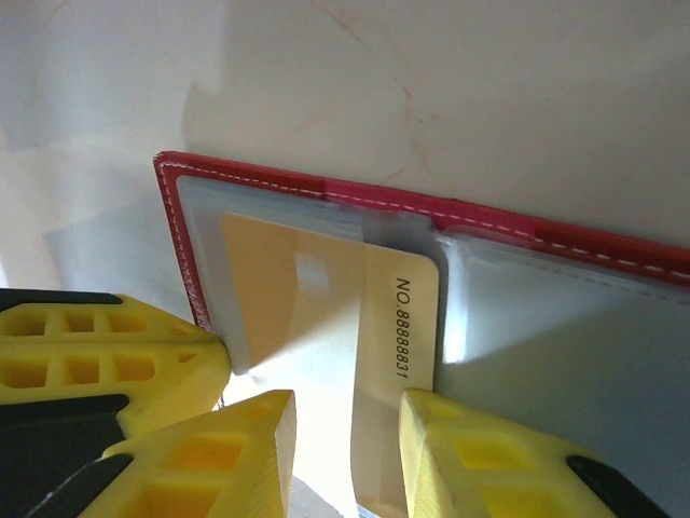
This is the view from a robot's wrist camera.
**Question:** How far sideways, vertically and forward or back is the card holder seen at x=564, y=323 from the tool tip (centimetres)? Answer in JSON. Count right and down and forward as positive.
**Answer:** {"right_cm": 3.5, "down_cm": -3.2, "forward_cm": -1.2}

